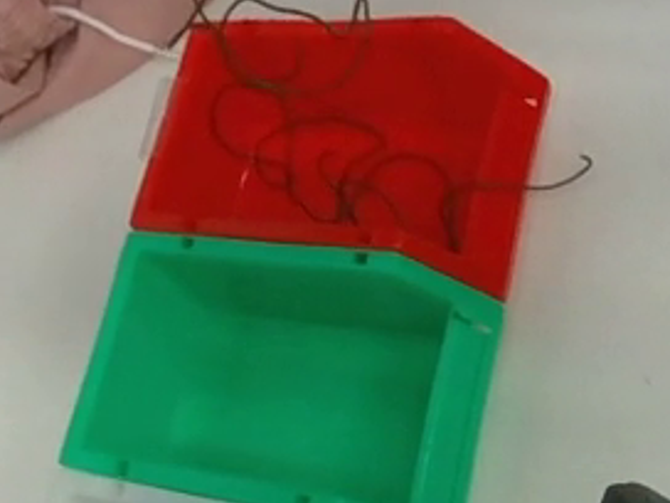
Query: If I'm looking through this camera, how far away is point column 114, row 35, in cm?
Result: 65.4 cm
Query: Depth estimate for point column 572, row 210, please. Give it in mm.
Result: 541 mm
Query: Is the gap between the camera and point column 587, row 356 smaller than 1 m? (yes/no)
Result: yes
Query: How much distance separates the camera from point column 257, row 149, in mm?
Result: 597 mm
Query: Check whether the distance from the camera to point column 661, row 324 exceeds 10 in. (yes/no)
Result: yes
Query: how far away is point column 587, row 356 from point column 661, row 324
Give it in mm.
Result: 37 mm
